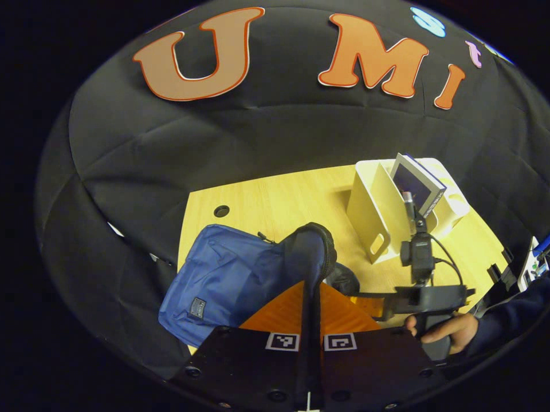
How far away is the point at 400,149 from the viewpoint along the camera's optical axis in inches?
26.49

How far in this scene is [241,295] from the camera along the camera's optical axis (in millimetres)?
328

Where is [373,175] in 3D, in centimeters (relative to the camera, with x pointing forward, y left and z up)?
(49.4, -29.5, 10.9)

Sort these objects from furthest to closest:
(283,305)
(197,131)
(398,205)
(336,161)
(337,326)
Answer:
(336,161) > (197,131) > (398,205) > (283,305) > (337,326)

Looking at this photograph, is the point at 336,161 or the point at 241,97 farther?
the point at 336,161

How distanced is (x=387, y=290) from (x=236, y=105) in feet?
2.275

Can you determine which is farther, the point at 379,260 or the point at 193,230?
the point at 193,230

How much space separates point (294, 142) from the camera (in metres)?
0.595

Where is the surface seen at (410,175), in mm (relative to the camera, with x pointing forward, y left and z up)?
(370, -342, 94)

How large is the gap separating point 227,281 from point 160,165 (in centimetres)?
47.5

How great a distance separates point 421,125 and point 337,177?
0.493m

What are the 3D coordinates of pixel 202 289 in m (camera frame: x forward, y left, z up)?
(0.330, 0.161, -0.194)

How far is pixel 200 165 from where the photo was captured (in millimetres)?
597

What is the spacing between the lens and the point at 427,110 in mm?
453

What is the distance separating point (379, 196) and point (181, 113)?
0.654m

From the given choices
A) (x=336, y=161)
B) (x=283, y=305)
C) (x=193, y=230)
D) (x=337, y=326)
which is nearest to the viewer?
(x=337, y=326)

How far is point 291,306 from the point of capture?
0.330 feet

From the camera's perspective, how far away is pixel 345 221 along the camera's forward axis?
1.813 ft

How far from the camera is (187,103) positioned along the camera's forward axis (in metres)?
0.388

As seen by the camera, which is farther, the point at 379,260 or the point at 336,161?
the point at 336,161

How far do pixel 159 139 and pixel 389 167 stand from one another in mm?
716

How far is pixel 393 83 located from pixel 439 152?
0.665 meters

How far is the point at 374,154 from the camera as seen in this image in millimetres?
695
